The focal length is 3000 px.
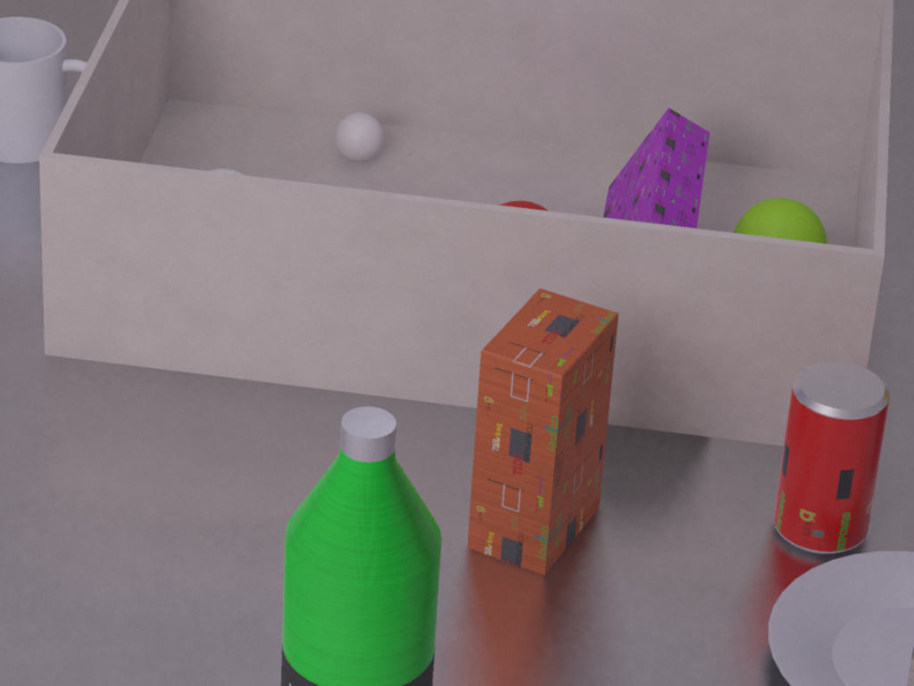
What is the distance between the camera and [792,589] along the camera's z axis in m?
2.009

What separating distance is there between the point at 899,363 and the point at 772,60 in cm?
31.0

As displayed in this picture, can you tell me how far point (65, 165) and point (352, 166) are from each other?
390 mm

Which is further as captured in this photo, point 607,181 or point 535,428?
point 607,181

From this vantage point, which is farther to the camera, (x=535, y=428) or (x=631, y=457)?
(x=631, y=457)

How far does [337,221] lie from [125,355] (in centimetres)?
20.7

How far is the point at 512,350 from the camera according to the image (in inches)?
77.40

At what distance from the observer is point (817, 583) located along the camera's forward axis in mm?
2020

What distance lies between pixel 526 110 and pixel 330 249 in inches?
16.33

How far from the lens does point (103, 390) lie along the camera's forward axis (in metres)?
2.189

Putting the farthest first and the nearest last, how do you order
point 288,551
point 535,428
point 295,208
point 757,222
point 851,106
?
point 851,106 → point 757,222 → point 295,208 → point 535,428 → point 288,551

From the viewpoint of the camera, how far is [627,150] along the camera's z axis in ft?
8.240

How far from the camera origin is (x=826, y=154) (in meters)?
2.488

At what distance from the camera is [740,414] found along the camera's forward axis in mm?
2167

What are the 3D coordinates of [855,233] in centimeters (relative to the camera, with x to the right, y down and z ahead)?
(32.1, -8.8, 240.9)

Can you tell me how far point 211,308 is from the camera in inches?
85.83

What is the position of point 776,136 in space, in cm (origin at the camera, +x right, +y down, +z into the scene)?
(26.5, -17.1, 248.5)
